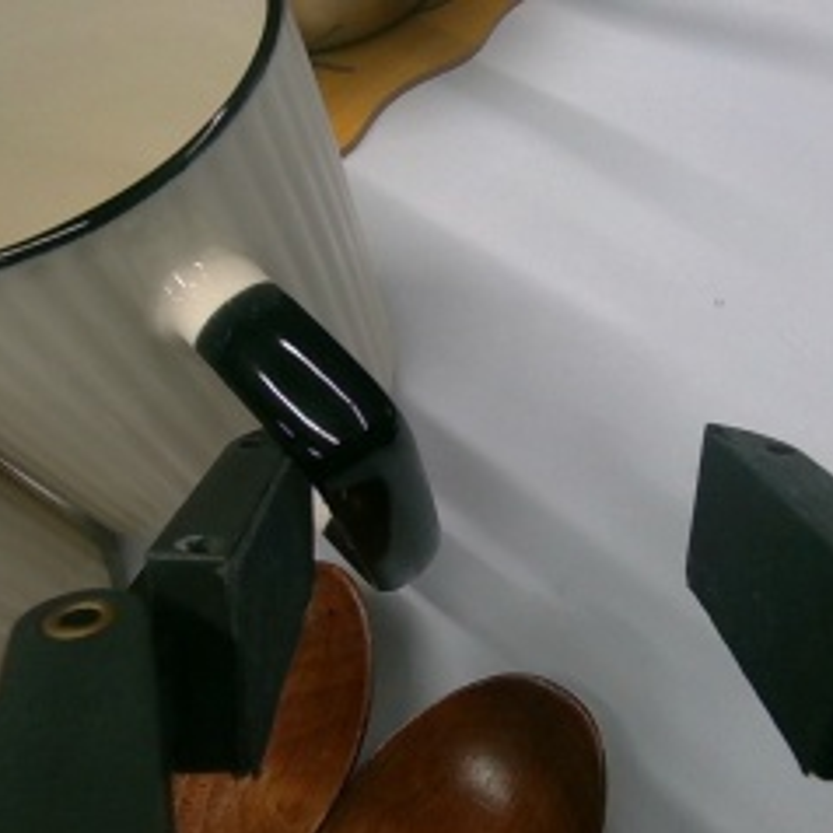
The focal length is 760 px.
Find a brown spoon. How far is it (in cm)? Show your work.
Position in the image: (488, 771)
Opposite edges: (376, 757), (600, 757)
Size in the image = 600 − 376 = 224 px
True size ≈ 3.9 cm
Distance = focal length × true size ÷ size in the image = 760 × 3.9 ÷ 224 = 13.2 cm
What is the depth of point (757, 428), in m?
0.168
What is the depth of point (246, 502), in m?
0.077
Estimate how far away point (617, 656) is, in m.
0.149
